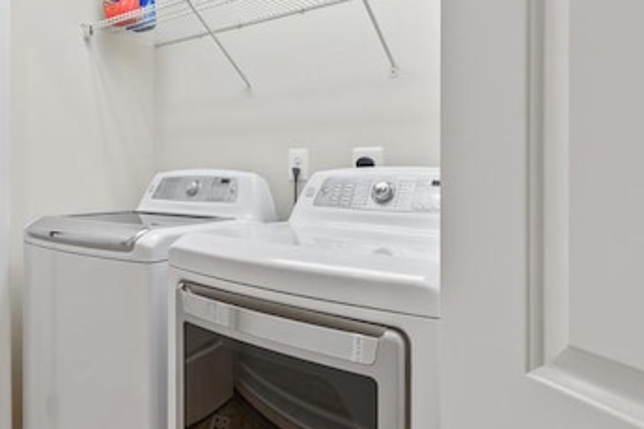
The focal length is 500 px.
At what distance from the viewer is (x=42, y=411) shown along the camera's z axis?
1.54 meters

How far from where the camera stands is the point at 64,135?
195 centimetres

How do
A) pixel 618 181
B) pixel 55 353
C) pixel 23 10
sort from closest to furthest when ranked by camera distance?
pixel 618 181 < pixel 55 353 < pixel 23 10

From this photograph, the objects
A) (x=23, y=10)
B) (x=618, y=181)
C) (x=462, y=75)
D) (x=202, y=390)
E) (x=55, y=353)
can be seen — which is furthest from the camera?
(x=23, y=10)

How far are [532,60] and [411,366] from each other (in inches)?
21.4

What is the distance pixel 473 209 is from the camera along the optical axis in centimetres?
59

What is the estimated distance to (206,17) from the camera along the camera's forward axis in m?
2.17

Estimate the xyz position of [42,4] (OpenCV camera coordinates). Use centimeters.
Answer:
(-117, -88, 182)

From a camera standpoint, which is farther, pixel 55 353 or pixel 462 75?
pixel 55 353

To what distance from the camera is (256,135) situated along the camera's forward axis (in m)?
2.14

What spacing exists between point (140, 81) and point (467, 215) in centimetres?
216

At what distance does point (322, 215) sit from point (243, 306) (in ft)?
2.19

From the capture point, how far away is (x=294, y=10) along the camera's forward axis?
2009 mm

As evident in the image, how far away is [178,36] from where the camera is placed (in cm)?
231

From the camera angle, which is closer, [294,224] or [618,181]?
[618,181]

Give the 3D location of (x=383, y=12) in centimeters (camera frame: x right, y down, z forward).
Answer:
(21, -75, 186)

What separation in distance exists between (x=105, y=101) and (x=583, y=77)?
6.97 feet

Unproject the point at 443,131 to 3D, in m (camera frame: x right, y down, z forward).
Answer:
(0.13, -0.10, 0.62)

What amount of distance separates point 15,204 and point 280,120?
3.74ft

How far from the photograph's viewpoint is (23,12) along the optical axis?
5.73 feet

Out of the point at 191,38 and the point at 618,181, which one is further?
the point at 191,38

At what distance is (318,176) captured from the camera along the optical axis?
1.75 metres

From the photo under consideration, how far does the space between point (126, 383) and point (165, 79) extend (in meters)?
1.61
